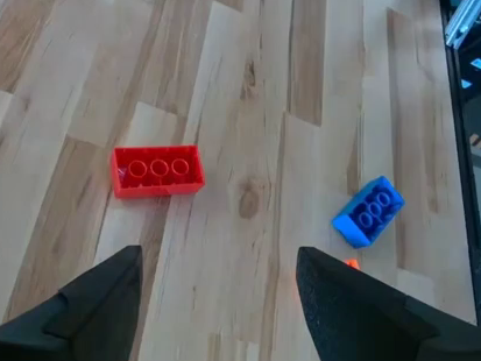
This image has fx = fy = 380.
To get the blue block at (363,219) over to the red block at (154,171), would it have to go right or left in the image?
left
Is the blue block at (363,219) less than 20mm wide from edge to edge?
no
